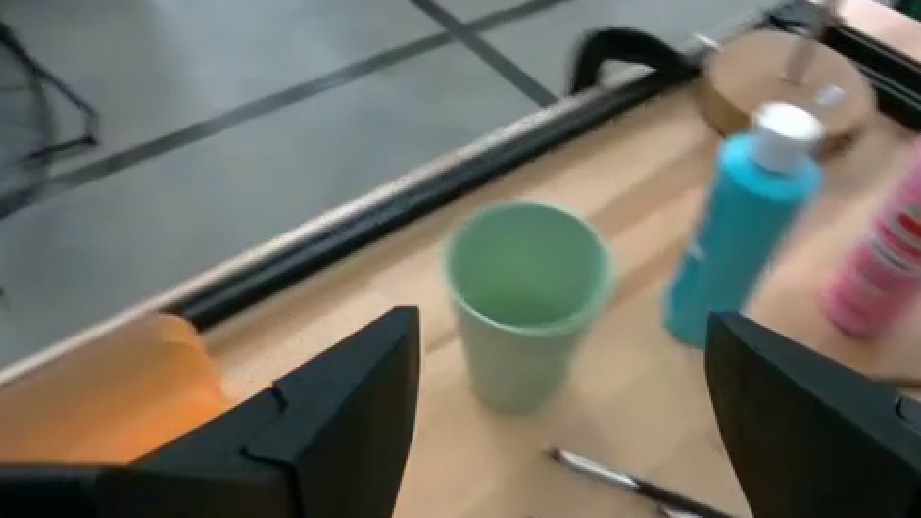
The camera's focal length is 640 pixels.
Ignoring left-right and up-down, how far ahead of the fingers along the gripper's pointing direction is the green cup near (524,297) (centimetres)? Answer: Approximately 24.0 cm
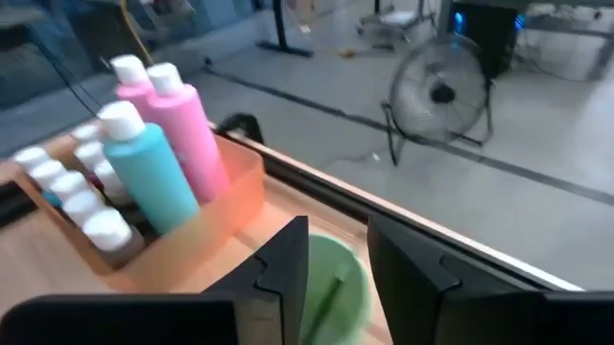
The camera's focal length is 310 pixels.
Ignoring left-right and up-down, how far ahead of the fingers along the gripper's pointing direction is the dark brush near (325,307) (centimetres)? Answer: Approximately 8.3 cm
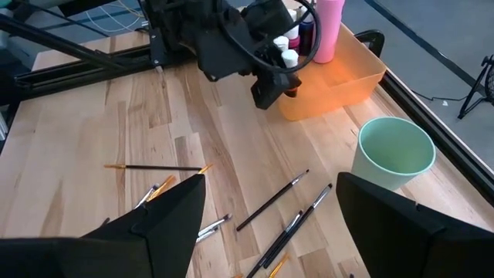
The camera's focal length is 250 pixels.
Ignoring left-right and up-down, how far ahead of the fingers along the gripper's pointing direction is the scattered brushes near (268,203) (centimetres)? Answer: Approximately 21.1 cm
